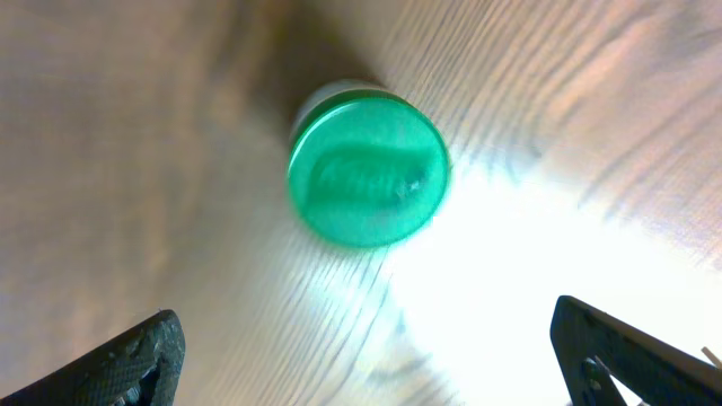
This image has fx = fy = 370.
(1) Say whether the bottle located at column 367, row 169 sits closer to the lens than the spot at pixel column 354, row 257 does. Yes or no?
Solution: yes
(2) From the camera's point of view, which is nearer: the spot at pixel column 188, row 106 or the spot at pixel column 159, row 302?
Solution: the spot at pixel column 188, row 106
(3) I need to know which is nearer the camera, the spot at pixel column 309, row 45 or the spot at pixel column 457, row 381.
Solution: the spot at pixel column 309, row 45
(4) Say the depth of the spot at pixel column 135, row 187. (Unit: centimeters) A rough figure will do.
Solution: 22 centimeters
(5) What depth does the camera see the spot at pixel column 20, row 135 at, in centimeters? A rough figure will do.
Solution: 21 centimeters
(6) What is the Euclidean distance between the bottle located at column 367, row 169 and the spot at pixel column 309, row 45, in centimeters? A rough figure will do.
Solution: 10 centimeters
